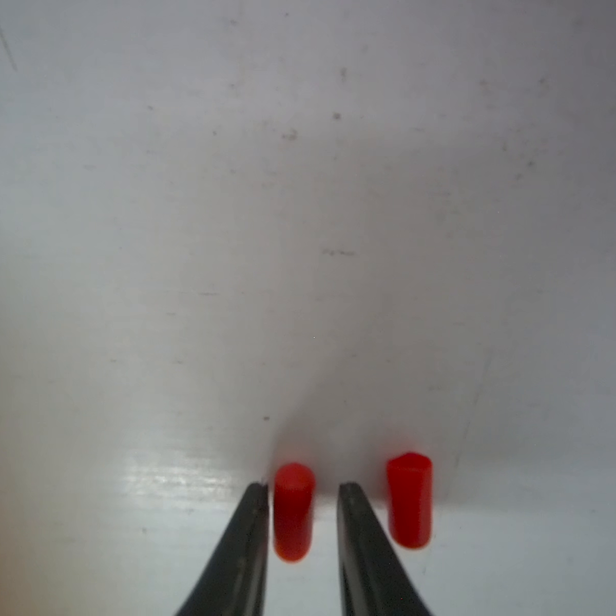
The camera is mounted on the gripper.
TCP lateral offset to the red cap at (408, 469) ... Right by 3.1cm
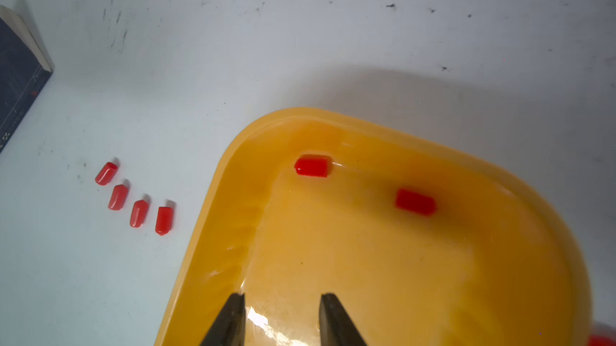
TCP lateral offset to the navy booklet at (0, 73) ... Left by 33.4cm
